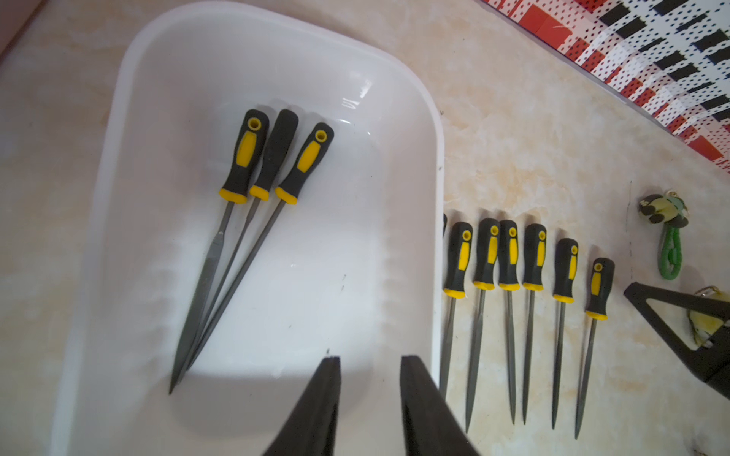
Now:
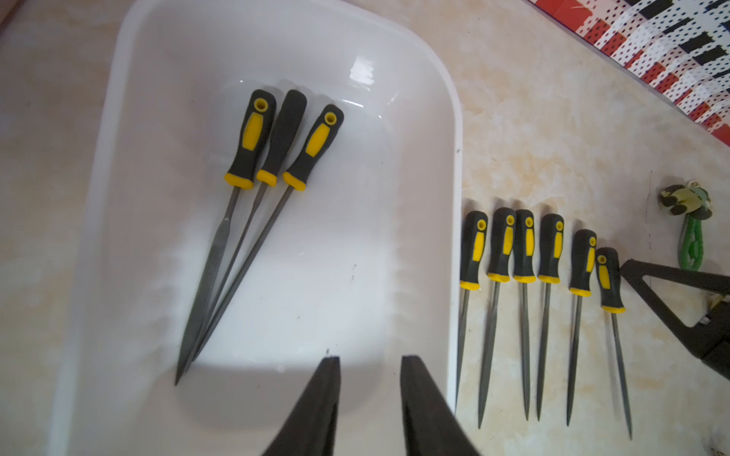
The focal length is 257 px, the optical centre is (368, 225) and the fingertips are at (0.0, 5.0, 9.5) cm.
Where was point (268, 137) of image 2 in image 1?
[261, 154]
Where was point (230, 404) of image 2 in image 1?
[224, 412]
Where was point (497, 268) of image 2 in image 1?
[483, 276]
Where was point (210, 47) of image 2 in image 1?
[205, 71]
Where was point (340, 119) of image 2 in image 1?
[330, 136]
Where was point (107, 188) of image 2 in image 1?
[108, 207]
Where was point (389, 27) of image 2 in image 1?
[374, 55]
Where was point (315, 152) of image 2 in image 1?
[306, 168]
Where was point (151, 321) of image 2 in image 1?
[147, 332]
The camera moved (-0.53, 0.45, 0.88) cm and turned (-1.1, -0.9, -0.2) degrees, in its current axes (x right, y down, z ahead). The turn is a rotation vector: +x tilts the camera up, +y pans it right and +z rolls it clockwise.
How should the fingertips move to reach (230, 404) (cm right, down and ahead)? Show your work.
In image 1: (224, 412)
Lens distortion: small
Corrected for the turn = (224, 412) rotated by (1.1, 0.9, 0.2) degrees = (231, 403)
Disparity in x = 231 - 230 = 1 px, too small to triangulate
Depth by eye ≈ 16.0 cm
Right of the camera ≈ -8.7 cm
Down from the camera ≈ 10.5 cm
From the fingertips = (right, down, depth) - fingertips = (-8.7, 10.5, 16.0) - (0.0, 5.0, 9.5) = (-8.7, 5.5, 6.5) cm
Is that point where the fingertips would close? no
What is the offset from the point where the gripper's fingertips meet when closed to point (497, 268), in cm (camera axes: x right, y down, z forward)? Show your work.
In image 1: (483, 276)
Lens distortion: small, but non-square pixels can throw off triangulation
Depth by eye ≈ 22.1 cm
Right of the camera ≈ 11.1 cm
Down from the camera ≈ 3.5 cm
From the fingertips = (right, down, depth) - fingertips = (11.1, 3.5, 22.1) - (0.0, 5.0, 9.5) = (11.1, -1.5, 12.6) cm
Is that point where the fingertips would close? no
